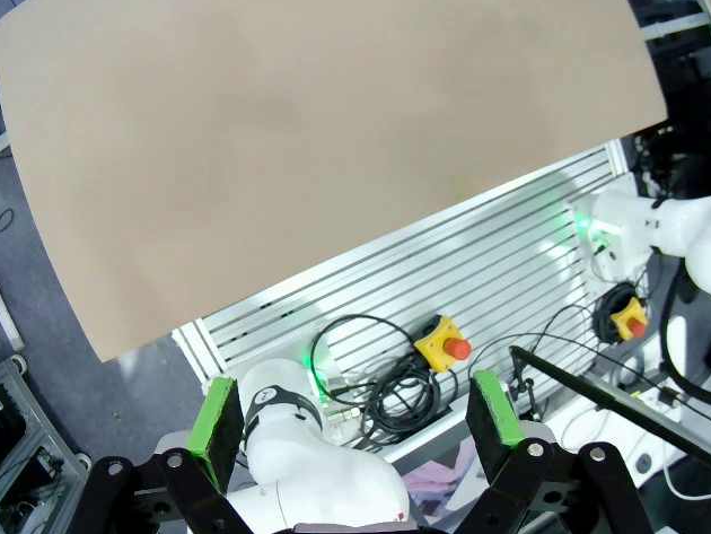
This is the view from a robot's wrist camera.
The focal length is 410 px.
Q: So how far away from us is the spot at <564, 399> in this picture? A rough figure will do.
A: 87 cm
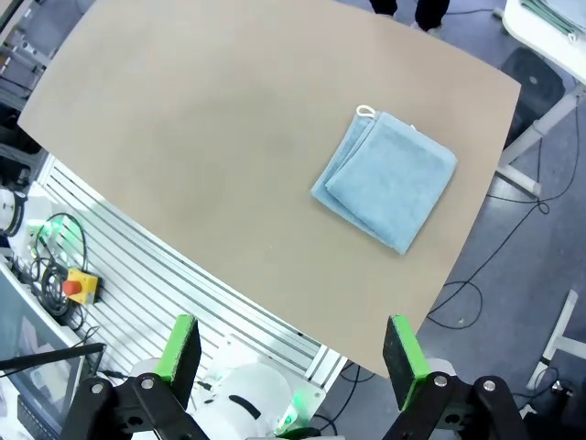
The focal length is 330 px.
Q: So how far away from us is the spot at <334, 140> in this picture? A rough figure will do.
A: 55 cm
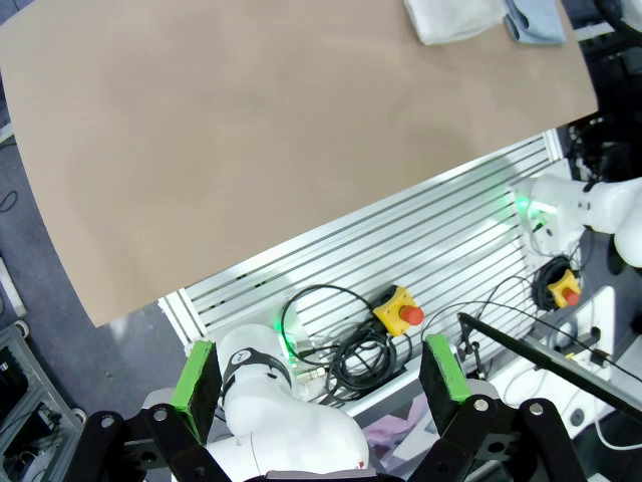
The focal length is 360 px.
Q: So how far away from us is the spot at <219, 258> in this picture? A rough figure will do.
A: 55 cm
